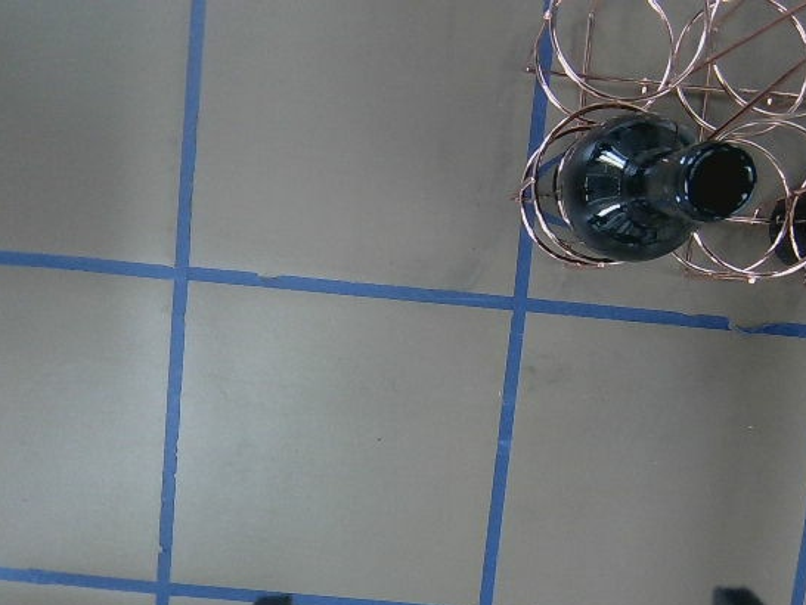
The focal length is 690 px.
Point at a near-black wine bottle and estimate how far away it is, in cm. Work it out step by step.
Pixel: (632, 188)
Edges: (594, 128), (693, 228)
Size in pixels = √((693 − 594)² + (228 − 128)²) = 141 px
Physical size ≈ 6.6 cm
Depth = focal length × physical size / size in pixels = 690 × 6.6 / 141 = 32.3 cm
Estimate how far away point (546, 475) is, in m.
0.51
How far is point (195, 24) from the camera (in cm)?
47.3
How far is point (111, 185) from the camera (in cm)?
48.5
